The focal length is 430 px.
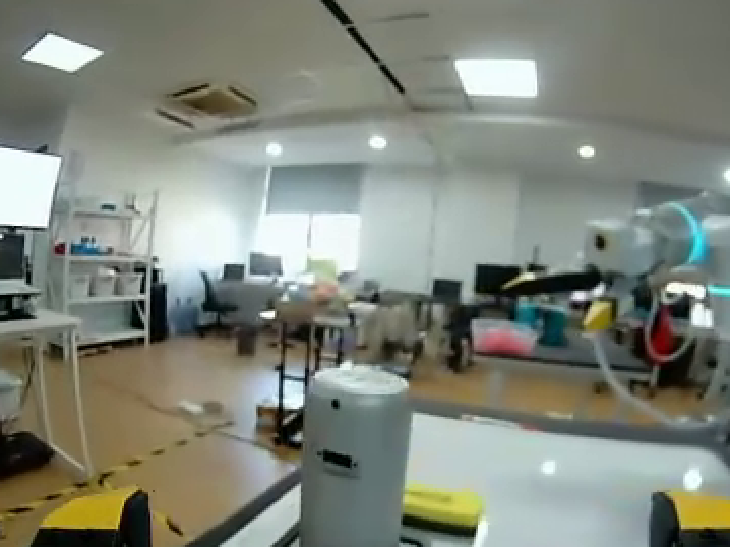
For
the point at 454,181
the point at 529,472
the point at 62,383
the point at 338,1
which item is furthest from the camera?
the point at 454,181

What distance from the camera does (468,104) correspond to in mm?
3741

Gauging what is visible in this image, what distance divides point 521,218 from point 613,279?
15.767ft

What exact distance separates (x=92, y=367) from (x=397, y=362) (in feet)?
9.41

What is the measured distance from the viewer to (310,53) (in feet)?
9.87

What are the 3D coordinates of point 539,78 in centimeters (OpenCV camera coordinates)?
(132.7, -157.2, 295.0)

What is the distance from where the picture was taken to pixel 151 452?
1954mm

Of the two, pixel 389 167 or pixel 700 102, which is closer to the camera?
pixel 700 102

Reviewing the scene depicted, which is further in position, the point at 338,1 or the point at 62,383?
the point at 62,383

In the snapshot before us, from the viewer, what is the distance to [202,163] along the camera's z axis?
533.7cm

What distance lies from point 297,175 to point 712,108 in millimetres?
4809

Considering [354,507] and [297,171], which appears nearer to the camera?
[354,507]

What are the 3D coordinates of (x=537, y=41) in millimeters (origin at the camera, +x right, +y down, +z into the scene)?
(1105, -1588, 2426)

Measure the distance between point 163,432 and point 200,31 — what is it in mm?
2669

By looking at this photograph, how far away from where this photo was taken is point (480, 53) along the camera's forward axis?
274.7 centimetres

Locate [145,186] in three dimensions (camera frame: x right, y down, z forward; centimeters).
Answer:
(-265.2, -108.9, 465.5)

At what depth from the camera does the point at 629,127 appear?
3.28 metres

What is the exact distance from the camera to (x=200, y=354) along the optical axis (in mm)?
4312

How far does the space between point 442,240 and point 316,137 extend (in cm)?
194.6

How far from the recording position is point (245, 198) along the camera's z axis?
19.667 feet

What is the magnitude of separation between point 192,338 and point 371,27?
4229 millimetres

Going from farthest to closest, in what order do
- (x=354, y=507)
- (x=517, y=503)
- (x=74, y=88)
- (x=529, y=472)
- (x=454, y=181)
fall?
(x=454, y=181) → (x=74, y=88) → (x=529, y=472) → (x=517, y=503) → (x=354, y=507)

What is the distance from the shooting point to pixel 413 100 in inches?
150.45
